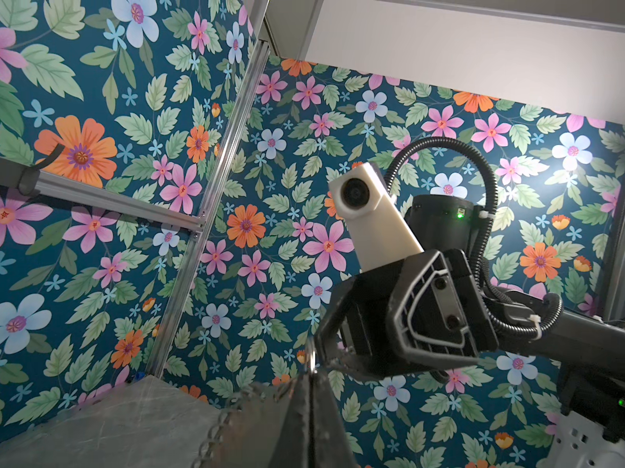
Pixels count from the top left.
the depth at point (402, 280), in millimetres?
Roughly 156 millimetres from the viewpoint.

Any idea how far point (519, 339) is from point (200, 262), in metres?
Estimated: 0.747 metres.

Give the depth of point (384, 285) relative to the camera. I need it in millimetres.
The camera is 190 millimetres from point (384, 285).

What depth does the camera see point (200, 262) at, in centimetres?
It's 77.4 centimetres away.

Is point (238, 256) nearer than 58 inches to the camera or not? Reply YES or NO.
YES

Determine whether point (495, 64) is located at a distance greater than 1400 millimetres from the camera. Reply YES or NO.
NO

